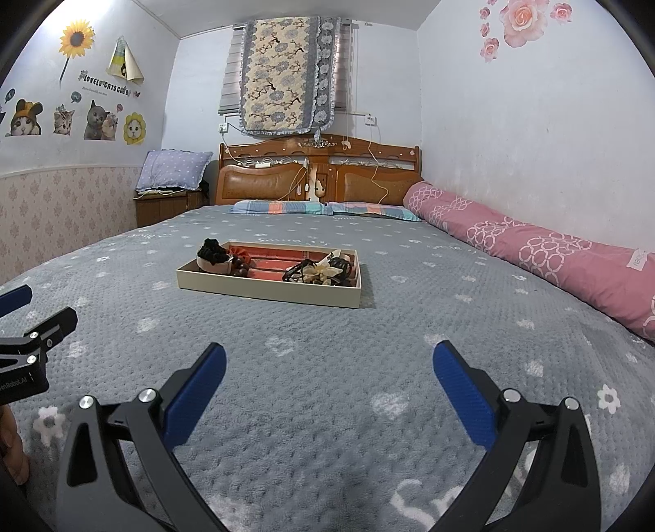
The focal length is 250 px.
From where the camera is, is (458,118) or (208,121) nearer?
(458,118)

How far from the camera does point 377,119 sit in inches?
76.07

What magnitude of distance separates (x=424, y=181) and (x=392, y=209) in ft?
1.453

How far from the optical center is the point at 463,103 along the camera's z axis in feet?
3.936

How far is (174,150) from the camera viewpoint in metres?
1.769

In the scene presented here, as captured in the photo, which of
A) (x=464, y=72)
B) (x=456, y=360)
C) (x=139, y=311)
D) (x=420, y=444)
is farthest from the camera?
(x=464, y=72)

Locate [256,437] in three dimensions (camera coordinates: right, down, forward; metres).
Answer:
(-0.054, 0.128, 0.154)

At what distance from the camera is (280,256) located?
0.613 meters

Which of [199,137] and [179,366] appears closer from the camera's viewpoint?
[179,366]

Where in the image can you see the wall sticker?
[107, 88]

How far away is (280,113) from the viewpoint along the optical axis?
1832mm

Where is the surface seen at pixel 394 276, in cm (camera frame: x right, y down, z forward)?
(14.3, 1.6, 53.1)

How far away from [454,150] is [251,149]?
1.636 m

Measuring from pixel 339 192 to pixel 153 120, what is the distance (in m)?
1.952

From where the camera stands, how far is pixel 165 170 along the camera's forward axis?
167.2cm

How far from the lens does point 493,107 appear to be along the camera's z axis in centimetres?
92.0

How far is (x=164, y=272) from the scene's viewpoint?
0.470m

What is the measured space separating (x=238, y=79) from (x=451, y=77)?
1.820 m
